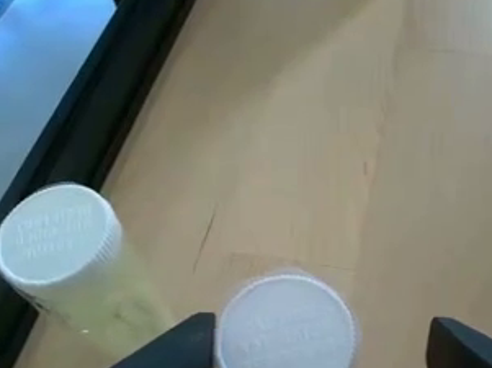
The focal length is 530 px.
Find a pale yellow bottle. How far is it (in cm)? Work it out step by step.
Position in the image: (69, 265)
Endpoints: (31, 302), (127, 247)
Size in the image = √((127 − 31)² + (302 − 247)²) = 111 px
Actual size ≈ 2.4 cm
Depth = focal length × actual size ÷ size in the image = 530 × 2.4 ÷ 111 = 11.5 cm
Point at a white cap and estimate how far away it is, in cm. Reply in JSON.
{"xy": [288, 331], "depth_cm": 9.7}
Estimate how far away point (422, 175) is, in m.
0.188
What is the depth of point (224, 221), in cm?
18.8
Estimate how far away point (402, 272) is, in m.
0.170
